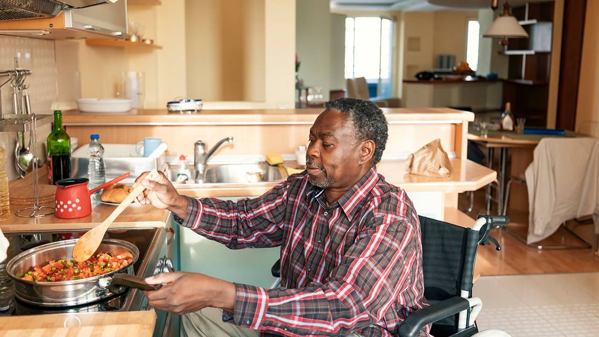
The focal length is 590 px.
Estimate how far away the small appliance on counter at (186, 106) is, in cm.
323.6
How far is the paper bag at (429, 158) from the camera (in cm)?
285.5
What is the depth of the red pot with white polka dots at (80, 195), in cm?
203.5
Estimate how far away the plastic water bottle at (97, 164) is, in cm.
255.9
